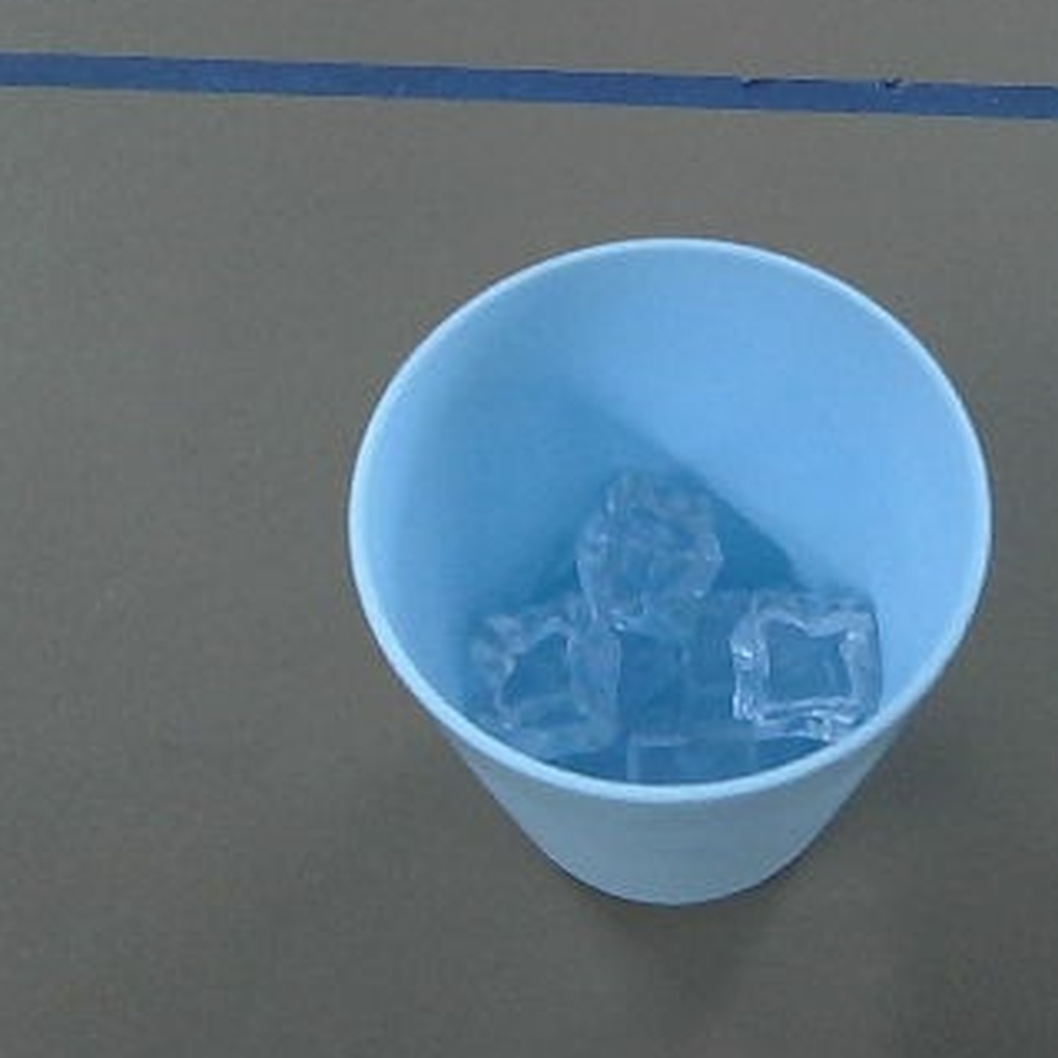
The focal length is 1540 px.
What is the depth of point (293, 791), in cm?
25.0
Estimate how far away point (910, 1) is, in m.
0.353
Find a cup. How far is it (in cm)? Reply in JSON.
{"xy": [721, 366], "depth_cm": 22.3}
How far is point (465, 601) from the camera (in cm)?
22.3
